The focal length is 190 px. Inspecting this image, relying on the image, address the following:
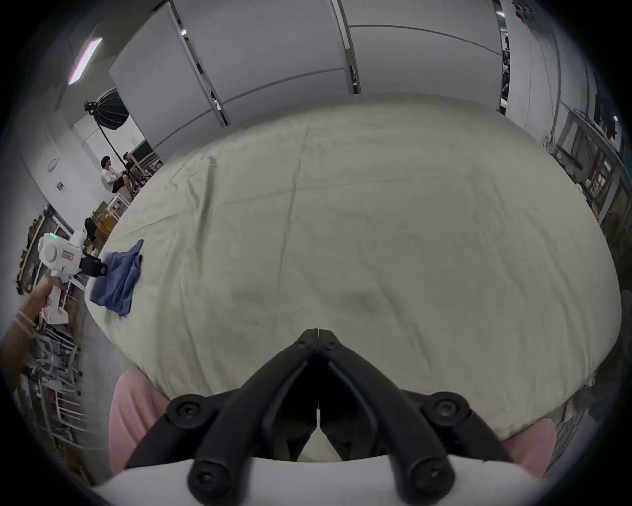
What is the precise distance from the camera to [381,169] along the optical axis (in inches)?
11.42

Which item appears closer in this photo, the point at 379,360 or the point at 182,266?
the point at 379,360

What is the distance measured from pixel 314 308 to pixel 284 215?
151 millimetres

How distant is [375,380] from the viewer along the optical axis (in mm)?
59

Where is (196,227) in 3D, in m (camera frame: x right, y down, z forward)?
(-0.243, -0.053, 0.329)

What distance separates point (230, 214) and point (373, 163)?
0.911ft

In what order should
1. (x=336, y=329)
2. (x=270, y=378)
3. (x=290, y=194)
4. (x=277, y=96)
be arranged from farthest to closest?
(x=277, y=96) → (x=290, y=194) → (x=336, y=329) → (x=270, y=378)

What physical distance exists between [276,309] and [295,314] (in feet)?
0.078

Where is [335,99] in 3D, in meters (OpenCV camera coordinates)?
(0.085, -0.666, 0.635)

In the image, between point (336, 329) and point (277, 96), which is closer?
point (336, 329)

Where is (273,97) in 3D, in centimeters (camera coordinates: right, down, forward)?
(-30.0, -110.9, 101.3)

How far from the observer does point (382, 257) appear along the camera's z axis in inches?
8.19

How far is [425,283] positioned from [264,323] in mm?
185

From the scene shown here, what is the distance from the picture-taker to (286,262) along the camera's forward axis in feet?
0.776

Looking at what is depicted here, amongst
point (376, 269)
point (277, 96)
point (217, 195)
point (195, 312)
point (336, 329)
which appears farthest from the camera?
point (277, 96)

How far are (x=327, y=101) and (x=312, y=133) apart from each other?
40.5cm

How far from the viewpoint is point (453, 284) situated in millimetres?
168

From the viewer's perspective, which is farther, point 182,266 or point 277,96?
point 277,96

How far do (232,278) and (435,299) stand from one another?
0.254m

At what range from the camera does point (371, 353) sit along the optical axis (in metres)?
0.159

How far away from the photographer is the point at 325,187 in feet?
0.964

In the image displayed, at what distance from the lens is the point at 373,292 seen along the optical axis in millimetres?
190

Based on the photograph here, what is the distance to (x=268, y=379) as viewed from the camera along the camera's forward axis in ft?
0.202
